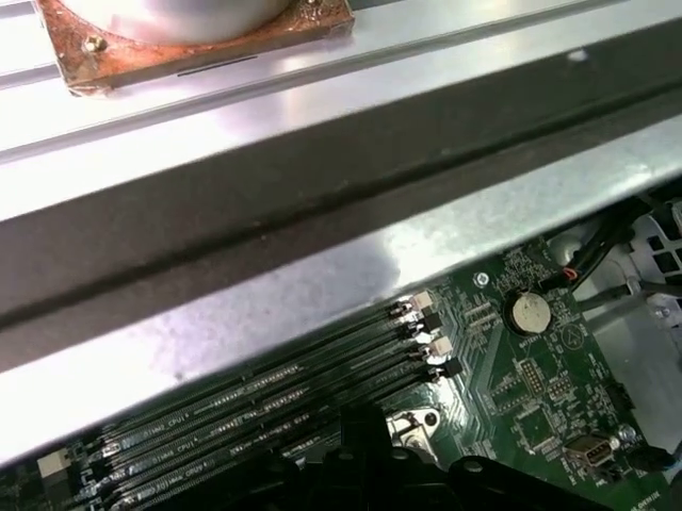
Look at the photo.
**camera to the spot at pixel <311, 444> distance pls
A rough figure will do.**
About 17 centimeters from the camera.

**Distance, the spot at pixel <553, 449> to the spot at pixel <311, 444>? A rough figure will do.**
Best guess: 11 centimeters.

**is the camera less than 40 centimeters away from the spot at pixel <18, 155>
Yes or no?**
Yes

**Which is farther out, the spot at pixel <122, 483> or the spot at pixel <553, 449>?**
That's the spot at pixel <553, 449>.

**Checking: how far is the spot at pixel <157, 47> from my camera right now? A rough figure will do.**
The depth is 21 centimeters.

